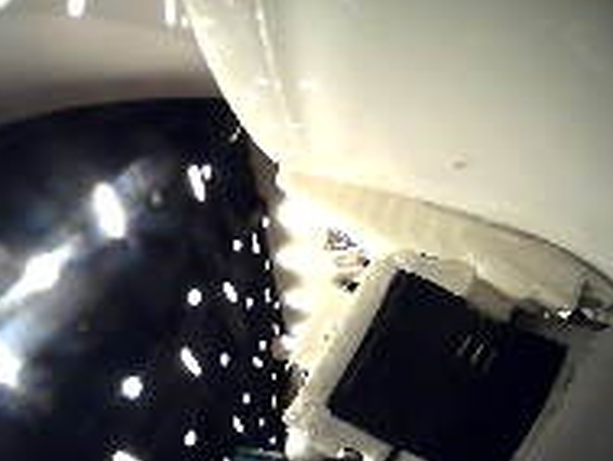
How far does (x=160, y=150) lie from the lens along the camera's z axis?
10.561 ft

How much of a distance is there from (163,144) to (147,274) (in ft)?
6.227

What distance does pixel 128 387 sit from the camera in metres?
2.256

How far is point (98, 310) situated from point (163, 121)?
2.756 meters

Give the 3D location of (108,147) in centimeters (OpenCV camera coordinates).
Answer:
(-240.1, -105.0, 242.1)

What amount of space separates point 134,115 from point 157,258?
6.584 feet

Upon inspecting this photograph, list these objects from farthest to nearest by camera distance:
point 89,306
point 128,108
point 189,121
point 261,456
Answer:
1. point 189,121
2. point 128,108
3. point 89,306
4. point 261,456

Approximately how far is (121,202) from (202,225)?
1.536 metres

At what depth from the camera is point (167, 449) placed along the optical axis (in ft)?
8.251

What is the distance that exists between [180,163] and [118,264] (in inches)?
71.64

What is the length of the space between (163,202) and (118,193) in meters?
0.742

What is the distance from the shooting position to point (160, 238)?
10.480 ft

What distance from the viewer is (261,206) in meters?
5.821

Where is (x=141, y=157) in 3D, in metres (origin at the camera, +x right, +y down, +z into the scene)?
(-2.233, -1.021, 2.900)

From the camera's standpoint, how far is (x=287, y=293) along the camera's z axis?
638.6cm

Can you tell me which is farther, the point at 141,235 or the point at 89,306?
the point at 141,235

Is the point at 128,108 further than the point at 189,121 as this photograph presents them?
No

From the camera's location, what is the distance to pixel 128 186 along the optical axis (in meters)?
2.718

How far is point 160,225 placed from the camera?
321.1 centimetres

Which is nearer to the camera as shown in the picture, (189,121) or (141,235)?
(141,235)

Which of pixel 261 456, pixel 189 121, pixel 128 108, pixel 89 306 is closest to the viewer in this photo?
pixel 261 456

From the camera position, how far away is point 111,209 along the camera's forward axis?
7.583 ft

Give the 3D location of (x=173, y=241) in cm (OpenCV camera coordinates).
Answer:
(-198.9, 14.8, 341.5)
